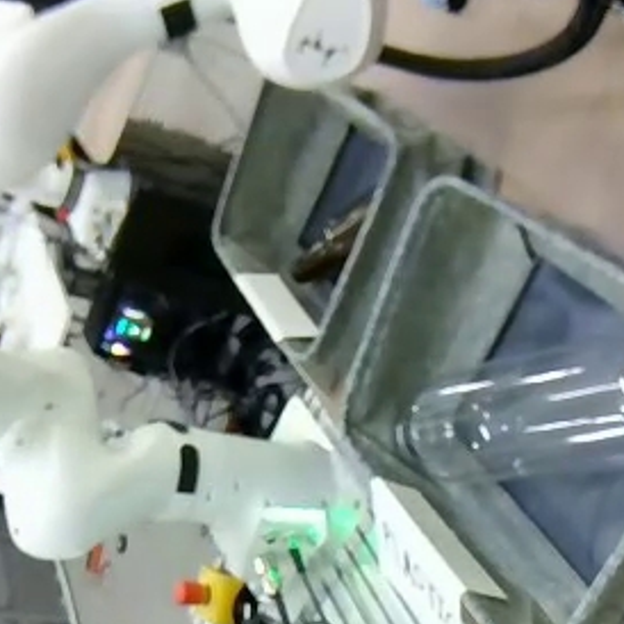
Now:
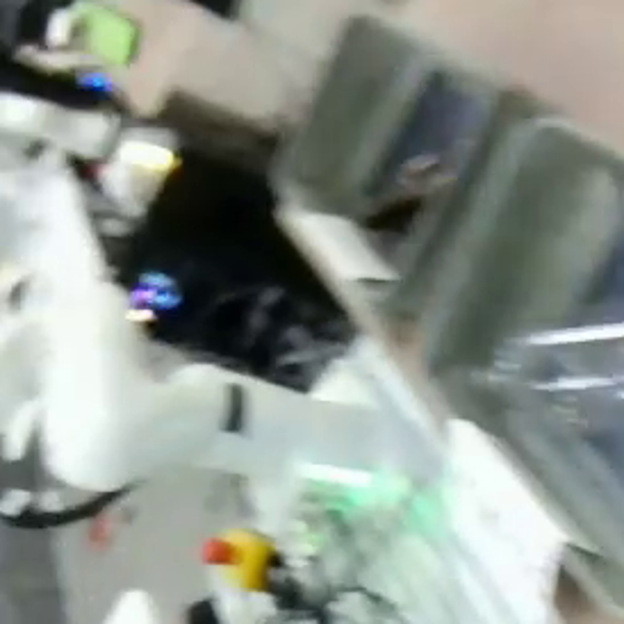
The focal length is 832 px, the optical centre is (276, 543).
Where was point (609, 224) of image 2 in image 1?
[514, 274]
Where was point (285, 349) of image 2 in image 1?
[264, 370]
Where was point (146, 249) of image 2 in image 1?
[118, 284]
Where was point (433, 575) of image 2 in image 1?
[388, 607]
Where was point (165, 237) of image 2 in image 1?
[131, 277]
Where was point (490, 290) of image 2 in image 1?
[399, 349]
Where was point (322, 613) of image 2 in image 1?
out of view
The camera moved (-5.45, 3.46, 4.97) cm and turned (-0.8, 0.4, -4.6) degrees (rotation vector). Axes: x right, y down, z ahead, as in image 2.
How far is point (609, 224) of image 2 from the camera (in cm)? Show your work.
Same point in image 1: (514, 274)
Lens distortion: too large to triangulate
Depth by eye ≈ 55.3 cm
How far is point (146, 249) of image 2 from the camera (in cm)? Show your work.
Same point in image 1: (118, 284)
Lens distortion: too large to triangulate
Depth by eye ≈ 230.1 cm
